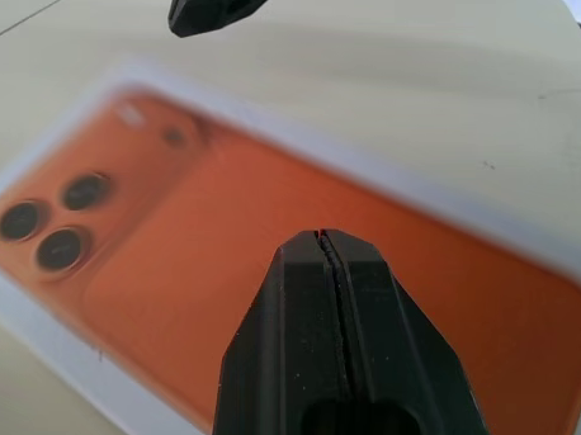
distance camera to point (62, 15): 33.5 centimeters
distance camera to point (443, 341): 6.8 centimeters
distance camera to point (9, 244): 15.5 centimeters
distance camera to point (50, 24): 32.3 centimeters
